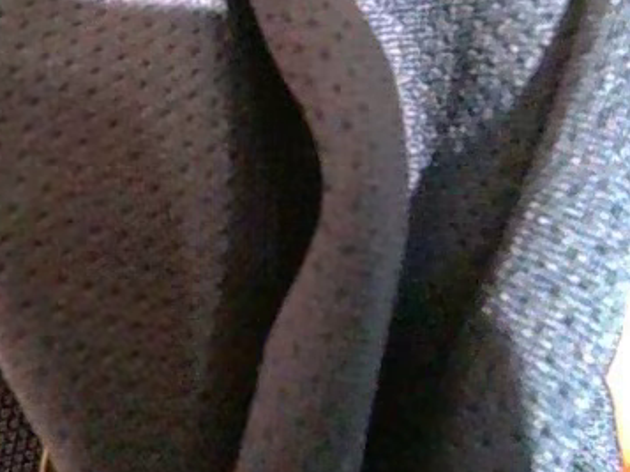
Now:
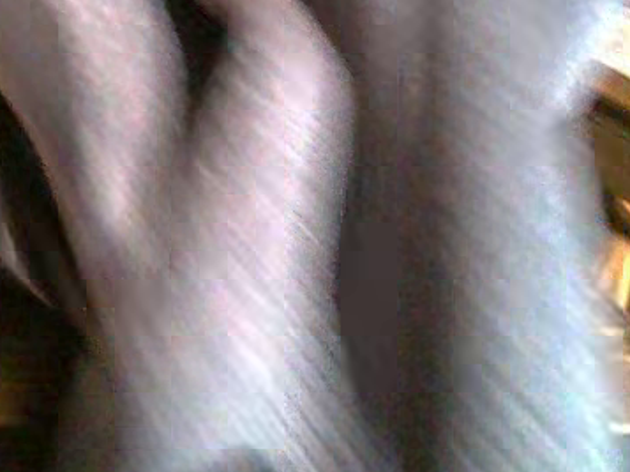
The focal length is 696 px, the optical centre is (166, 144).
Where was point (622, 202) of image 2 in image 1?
out of view
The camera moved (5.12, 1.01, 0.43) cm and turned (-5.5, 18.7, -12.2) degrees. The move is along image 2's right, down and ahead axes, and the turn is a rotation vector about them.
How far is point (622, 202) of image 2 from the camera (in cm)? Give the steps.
Match in image 1: out of view, so can't triangulate
Estimated depth ~ 23.5 cm
